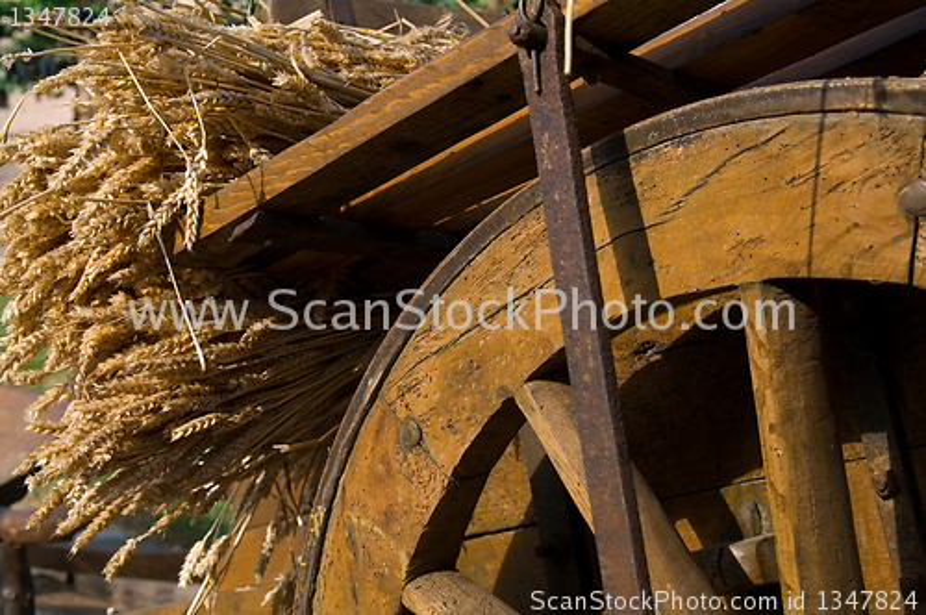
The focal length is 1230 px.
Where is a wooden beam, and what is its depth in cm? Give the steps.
Location: (639, 75)
Opposite edges: (576, 54), (717, 95)
Apparent size = √((717 - 576)² + (95 - 54)²) = 147 px
Real size ≈ 18.0 cm
Distance from the camera = focal length × real size / apparent size = 1230 × 18.0 / 147 = 150.6 cm
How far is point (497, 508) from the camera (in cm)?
199.5
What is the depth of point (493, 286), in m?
1.561
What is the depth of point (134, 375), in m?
1.810
